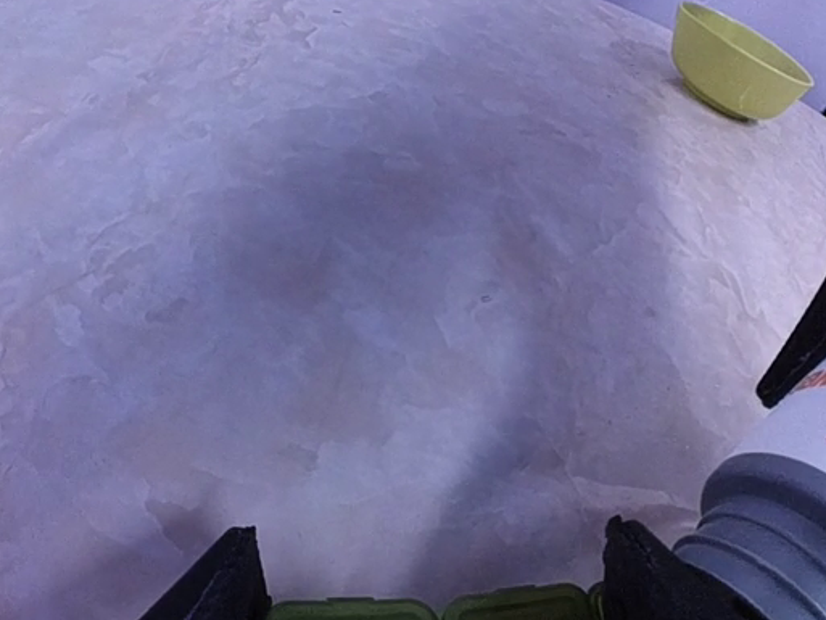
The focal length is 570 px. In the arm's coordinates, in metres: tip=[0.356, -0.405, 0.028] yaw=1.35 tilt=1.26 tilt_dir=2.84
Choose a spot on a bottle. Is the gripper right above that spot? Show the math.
Bottle: pixel (820, 514)
Spot straight below the gripper: (410, 580)
Gap right in the picture ~ 0.047 m
Gap up in the picture ~ -0.011 m, after correcting for the viewing angle (in raw pixels, the point is above the landing spot)
Picture right, in the arm's axes = (cos(yaw), sin(yaw)) = (cos(1.35), sin(1.35)) = (0.219, 0.976)
Picture up, in the arm's axes = (-sin(yaw), cos(yaw)) = (-0.976, 0.219)
Move = gap right * picture right + gap up * picture up = 0.047 * (0.219, 0.976) + (-0.011) * (-0.976, 0.219) = (0.021, 0.043) m
Goal = tip + move = (0.356, -0.405) + (0.021, 0.043) = (0.377, -0.362) m
Distance to move = sqrt(0.021**2 + 0.043**2) = 0.048 m
Lined up (within 0.02 m)? 0.048 >= 0.02, so no
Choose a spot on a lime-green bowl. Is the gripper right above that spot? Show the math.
Lime-green bowl: pixel (735, 70)
Spot straight below the gripper: (410, 580)
Gap right in the picture ~ 0.199 m
Gap up in the picture ~ 0.280 m
Picture right, in the arm's axes = (cos(yaw), sin(yaw)) = (cos(1.35), sin(1.35)) = (0.219, 0.976)
Picture up, in the arm's axes = (-sin(yaw), cos(yaw)) = (-0.976, 0.219)
Move = gap right * picture right + gap up * picture up = 0.199 * (0.219, 0.976) + 0.280 * (-0.976, 0.219) = (-0.230, 0.256) m
Goal = tip + move = (0.356, -0.405) + (-0.230, 0.256) = (0.126, -0.149) m
Distance to move = sqrt((-0.230)**2 + 0.256**2) = 0.344 m
Lined up (within 0.02 m)? 0.344 >= 0.02, so no
